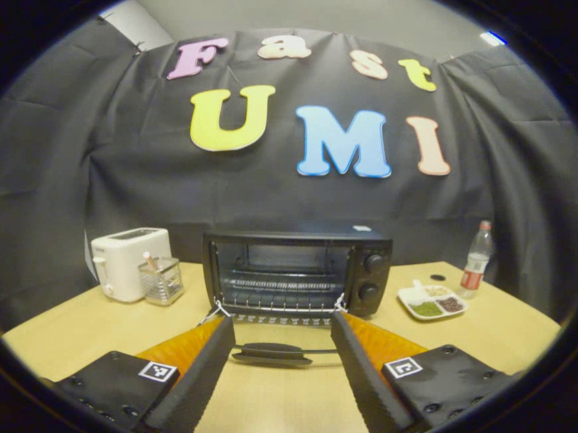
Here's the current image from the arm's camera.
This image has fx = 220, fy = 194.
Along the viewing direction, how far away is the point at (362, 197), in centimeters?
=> 74.1 cm
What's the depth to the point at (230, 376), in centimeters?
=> 22.6 cm
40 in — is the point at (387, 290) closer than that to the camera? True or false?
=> True
